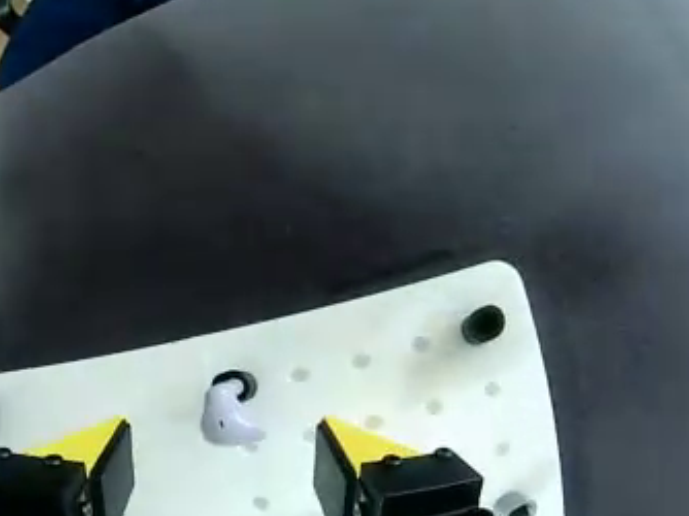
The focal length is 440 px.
Along the viewing direction, how far away is the point at (x=458, y=186) (cm)? Tell me briefly.
=> Somewhere near 16.1 cm.
Distance of the point at (x=77, y=471) relative to the earbud @ (x=225, y=413) (cm)? Tell me briefly.
=> About 4.2 cm, straight-line.
am i right that the point at (x=77, y=471) is further from camera than the point at (x=440, y=11)
(yes/no)
=> No.
Depth difference? the point at (x=172, y=502) vs. the earbud @ (x=225, y=413). (in cm) Tell me briefly.
=> My estimate is 2.2 cm.
Depth to the point at (x=518, y=376), please. (in cm) Tell me briefly.
=> 13.4 cm.
What distance is the point at (x=139, y=304) from the camera at (cm)? Tell me briefly.
=> 15.5 cm from the camera.
Compute the depth of the point at (x=141, y=314) in camera coordinates. (in cm) Tell me briefly.
=> Roughly 15.3 cm from the viewpoint.
